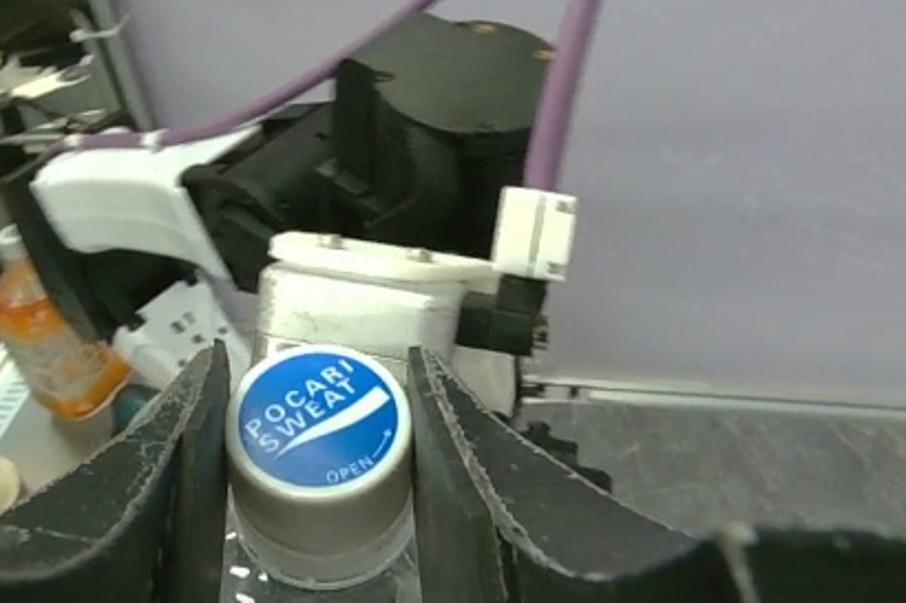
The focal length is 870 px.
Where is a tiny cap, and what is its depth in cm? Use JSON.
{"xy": [321, 416], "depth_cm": 12.1}
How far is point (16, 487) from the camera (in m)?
0.672
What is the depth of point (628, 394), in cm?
77.7
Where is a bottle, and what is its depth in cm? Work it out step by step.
Position in the image: (69, 372)
Edges: (0, 282), (102, 407)
Apparent size = sqrt((102 - 0)**2 + (407 - 282)**2) = 161 px
True size ~ 15.8 cm
Depth = focal length * true size / apparent size = 870 * 15.8 / 161 = 85.4 cm
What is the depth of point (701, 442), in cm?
71.7
